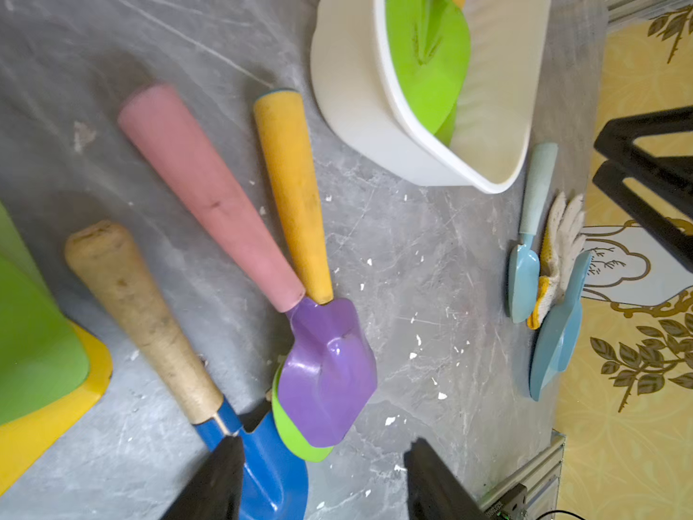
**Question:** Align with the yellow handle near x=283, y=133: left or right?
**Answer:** left

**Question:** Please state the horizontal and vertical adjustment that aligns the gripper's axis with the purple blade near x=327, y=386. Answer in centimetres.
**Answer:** right by 0.6 centimetres, then down by 4.1 centimetres

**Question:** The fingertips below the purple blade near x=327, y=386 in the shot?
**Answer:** yes

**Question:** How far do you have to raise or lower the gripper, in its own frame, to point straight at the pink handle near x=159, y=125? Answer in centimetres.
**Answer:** up by 8.2 centimetres

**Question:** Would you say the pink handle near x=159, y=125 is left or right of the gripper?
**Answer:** left

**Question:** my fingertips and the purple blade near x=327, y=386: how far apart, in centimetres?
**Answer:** around 8.0 centimetres

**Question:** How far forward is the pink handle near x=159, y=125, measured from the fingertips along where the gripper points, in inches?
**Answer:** around 2.7 inches

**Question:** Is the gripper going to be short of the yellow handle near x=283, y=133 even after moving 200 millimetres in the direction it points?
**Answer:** no

